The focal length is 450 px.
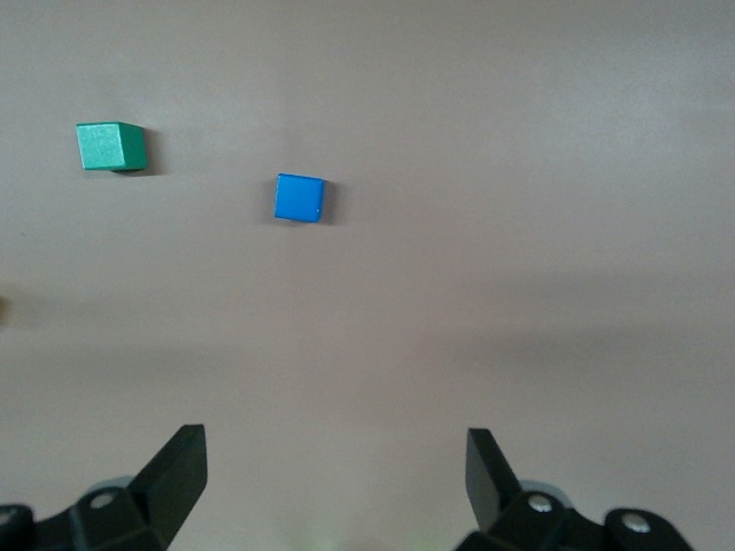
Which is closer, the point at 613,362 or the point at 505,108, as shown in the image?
the point at 505,108

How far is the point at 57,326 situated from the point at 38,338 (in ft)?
0.107

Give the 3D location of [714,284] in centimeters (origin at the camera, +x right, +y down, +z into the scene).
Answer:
(44.0, 0.9, 56.3)

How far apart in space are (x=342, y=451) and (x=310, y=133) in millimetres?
423

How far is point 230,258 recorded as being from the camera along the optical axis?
56.2 cm

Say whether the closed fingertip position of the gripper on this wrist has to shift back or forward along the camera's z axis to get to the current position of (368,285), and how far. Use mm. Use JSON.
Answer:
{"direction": "forward", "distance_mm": 403}

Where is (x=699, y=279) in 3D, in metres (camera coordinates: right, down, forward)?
(0.420, 0.003, 0.561)

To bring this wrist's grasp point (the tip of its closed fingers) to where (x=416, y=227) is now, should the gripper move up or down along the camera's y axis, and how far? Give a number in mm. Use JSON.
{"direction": "up", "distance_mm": 121}

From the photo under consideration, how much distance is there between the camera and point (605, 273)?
0.561 m

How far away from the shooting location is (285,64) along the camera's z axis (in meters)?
0.517

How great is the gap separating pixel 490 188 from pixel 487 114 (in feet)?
0.287

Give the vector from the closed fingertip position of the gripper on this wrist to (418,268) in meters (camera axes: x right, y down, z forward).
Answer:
(0.072, -0.071, 0.399)

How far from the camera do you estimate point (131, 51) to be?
51.5 cm

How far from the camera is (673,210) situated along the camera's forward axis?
54.5 cm

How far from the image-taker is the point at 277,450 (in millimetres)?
613

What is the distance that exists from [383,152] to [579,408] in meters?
0.427

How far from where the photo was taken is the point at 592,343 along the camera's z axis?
0.579 m

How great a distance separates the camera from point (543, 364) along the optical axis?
585 mm

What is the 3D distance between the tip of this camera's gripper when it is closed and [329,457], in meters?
0.491

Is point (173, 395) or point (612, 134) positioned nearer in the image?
point (612, 134)

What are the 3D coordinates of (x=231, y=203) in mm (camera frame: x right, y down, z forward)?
(-172, -91, 548)

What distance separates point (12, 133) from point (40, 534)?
60.8 centimetres

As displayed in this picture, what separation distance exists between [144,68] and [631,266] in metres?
0.642

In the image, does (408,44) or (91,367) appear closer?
(408,44)

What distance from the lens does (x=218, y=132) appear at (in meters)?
0.532
